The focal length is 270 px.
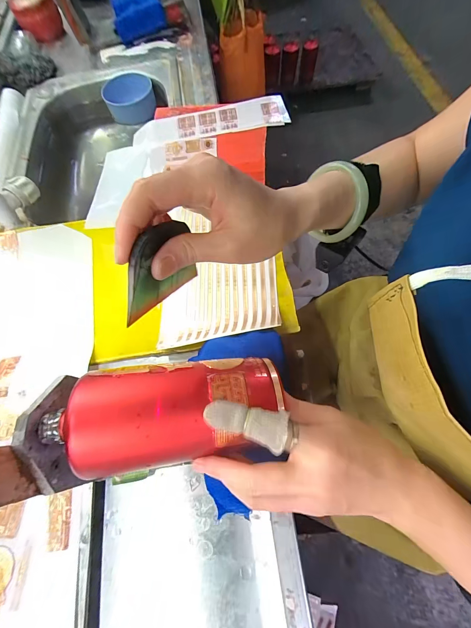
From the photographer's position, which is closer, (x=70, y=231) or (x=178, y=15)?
(x=70, y=231)

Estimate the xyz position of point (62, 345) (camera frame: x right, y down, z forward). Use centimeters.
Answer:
(-24.0, 4.4, 37.8)

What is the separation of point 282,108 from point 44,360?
60.2cm

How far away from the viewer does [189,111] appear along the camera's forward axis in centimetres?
54.1

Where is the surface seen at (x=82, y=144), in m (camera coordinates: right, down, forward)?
(-0.367, -0.407, 0.652)

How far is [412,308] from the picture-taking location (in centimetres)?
17.0

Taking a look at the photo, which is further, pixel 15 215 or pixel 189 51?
pixel 189 51

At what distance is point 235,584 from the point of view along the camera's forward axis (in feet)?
0.870

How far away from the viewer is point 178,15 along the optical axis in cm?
66.9

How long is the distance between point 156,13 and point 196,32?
0.097 m

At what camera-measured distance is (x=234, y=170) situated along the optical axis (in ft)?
0.570

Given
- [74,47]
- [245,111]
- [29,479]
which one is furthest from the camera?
[74,47]

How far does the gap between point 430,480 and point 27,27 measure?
3.946 ft

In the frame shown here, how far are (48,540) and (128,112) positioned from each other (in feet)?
2.501

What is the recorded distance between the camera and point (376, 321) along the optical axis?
0.227m

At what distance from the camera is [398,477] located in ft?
0.692

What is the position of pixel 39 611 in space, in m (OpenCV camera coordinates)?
(-0.189, 0.286, 0.262)

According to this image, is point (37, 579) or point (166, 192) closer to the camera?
point (166, 192)

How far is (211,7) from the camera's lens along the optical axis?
0.842 metres

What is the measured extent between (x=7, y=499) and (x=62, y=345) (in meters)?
0.215

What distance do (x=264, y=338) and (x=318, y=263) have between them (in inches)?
4.15

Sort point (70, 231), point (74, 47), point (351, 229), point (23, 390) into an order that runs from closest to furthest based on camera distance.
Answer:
point (351, 229), point (23, 390), point (70, 231), point (74, 47)

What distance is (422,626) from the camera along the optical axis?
0.673 meters
